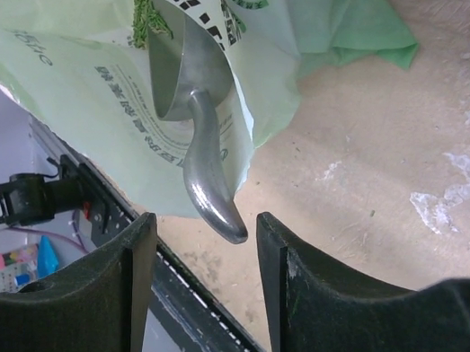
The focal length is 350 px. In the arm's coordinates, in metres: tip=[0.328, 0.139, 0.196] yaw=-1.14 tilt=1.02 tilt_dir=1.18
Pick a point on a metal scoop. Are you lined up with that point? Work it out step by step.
Metal scoop: pixel (191, 77)
Spot straight below the gripper: (384, 165)
Gap right in the image ≈ -0.040 m
Gap up in the image ≈ 0.060 m
Image right, in the arm's axes = (cos(yaw), sin(yaw)) = (cos(-1.14), sin(-1.14)) = (0.418, -0.909)
Image up, in the arm's axes = (-sin(yaw), cos(yaw)) = (0.909, 0.418)
Move = gap right × image right + gap up × image up = -0.040 × (0.418, -0.909) + 0.060 × (0.909, 0.418) = (0.038, 0.061) m
Goal = tip + move = (0.328, 0.139) + (0.038, 0.061) = (0.366, 0.200) m
Distance to move = √(0.038² + 0.061²) = 0.072 m
Lined up (within 0.02 m)? 0.072 ≥ 0.02, so no
